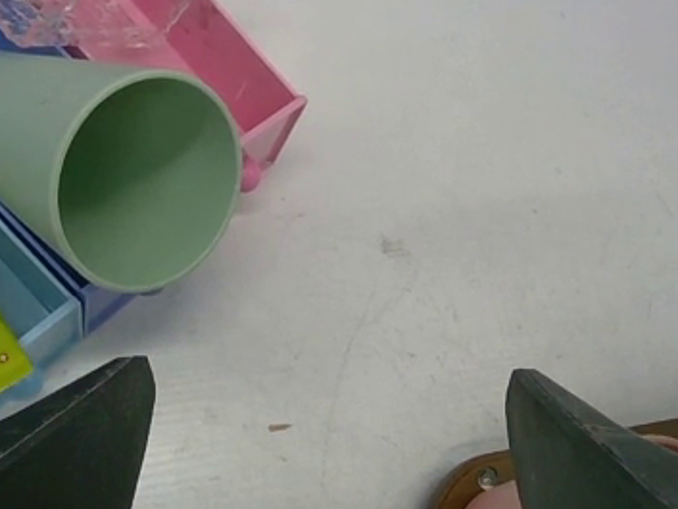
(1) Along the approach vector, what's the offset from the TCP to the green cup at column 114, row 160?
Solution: 17.9 cm or so.
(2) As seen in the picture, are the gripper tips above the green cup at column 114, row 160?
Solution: No.
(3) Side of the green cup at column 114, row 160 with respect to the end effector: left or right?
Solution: The answer is left.
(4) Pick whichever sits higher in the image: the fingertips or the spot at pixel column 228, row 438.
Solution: The fingertips are higher in the image.
